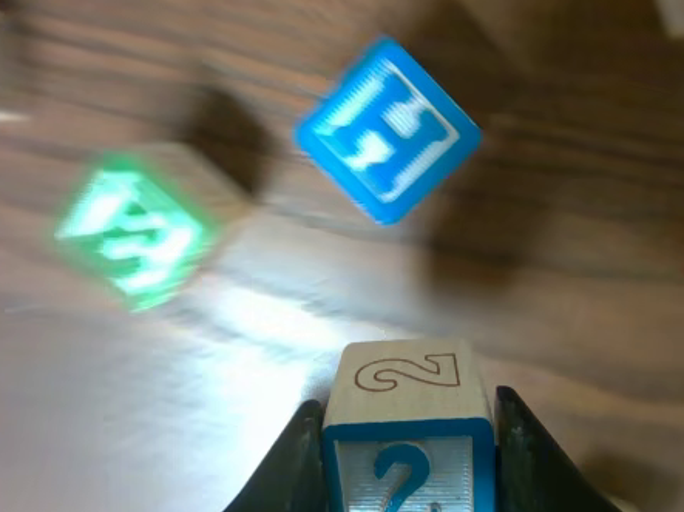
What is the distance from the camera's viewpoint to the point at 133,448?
0.178m

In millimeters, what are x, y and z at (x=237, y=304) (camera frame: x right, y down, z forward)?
(-31, 15, 158)

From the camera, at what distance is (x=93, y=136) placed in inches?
5.97

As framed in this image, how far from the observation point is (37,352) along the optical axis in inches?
6.88

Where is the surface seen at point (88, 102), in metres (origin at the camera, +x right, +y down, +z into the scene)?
(-0.071, -0.043, 0.149)

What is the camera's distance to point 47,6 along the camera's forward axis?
5.67 inches

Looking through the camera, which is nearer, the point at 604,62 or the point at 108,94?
the point at 604,62

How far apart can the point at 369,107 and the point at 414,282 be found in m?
0.059

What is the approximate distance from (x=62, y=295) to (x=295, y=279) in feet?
0.249

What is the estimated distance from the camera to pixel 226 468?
0.570 ft

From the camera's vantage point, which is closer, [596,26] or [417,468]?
[417,468]

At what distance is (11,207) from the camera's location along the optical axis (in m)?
0.162

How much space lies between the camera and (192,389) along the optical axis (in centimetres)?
16.8

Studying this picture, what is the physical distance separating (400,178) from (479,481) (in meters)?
0.061

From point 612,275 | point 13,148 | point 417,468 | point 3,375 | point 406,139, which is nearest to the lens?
point 417,468

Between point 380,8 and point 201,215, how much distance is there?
7.0 cm

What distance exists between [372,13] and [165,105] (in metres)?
0.063

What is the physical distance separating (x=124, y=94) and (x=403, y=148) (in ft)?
0.286

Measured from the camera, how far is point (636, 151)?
12.6cm

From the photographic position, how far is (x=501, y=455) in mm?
74

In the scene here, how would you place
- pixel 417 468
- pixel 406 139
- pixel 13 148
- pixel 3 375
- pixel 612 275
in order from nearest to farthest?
pixel 417 468 → pixel 406 139 → pixel 612 275 → pixel 13 148 → pixel 3 375

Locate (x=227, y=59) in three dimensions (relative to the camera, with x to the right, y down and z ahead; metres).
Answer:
(-0.030, -0.053, 0.139)
